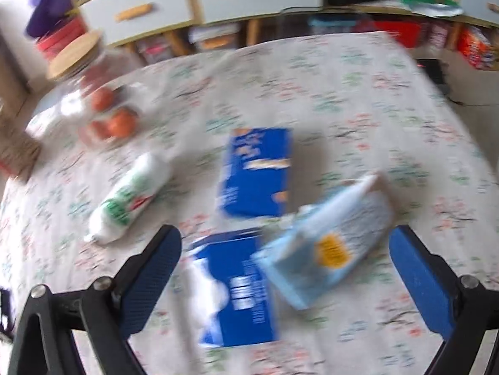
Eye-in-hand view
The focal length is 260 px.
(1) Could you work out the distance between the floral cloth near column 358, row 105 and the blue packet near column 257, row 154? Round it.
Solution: 15 cm.
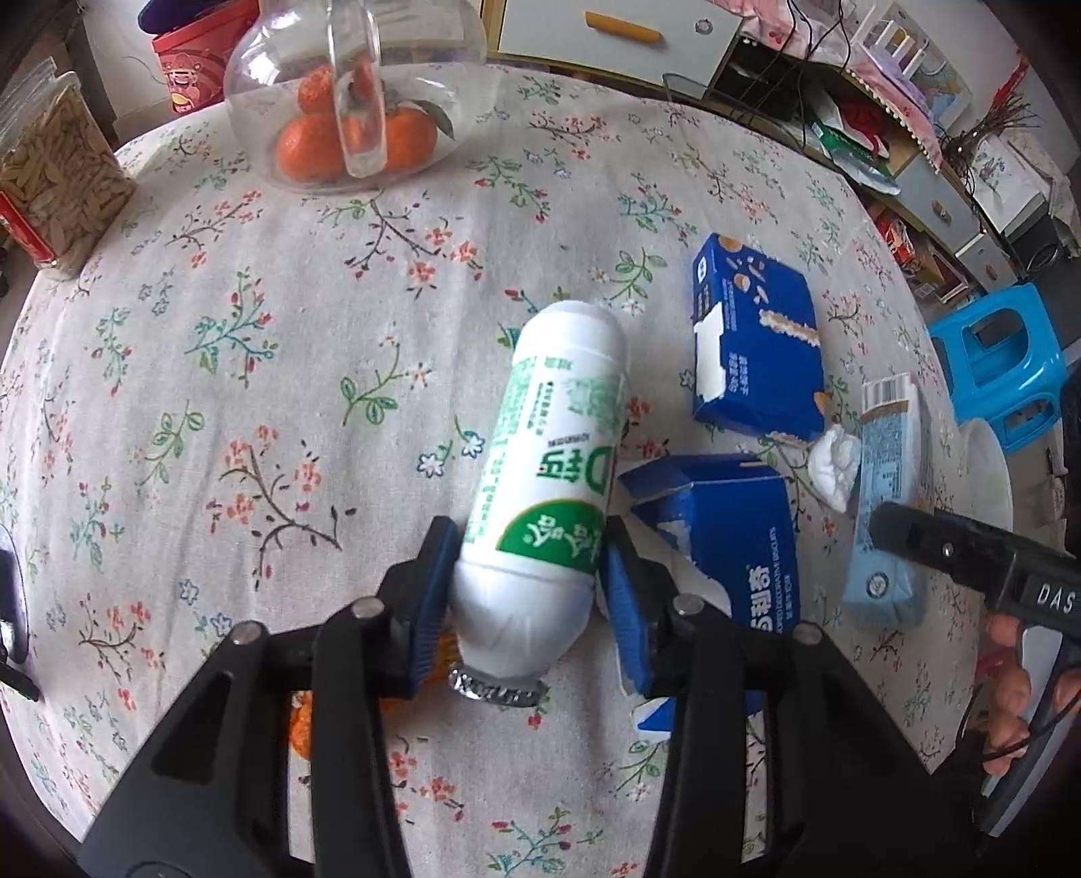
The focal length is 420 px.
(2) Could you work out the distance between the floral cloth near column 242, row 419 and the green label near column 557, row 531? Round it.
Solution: 12 cm.
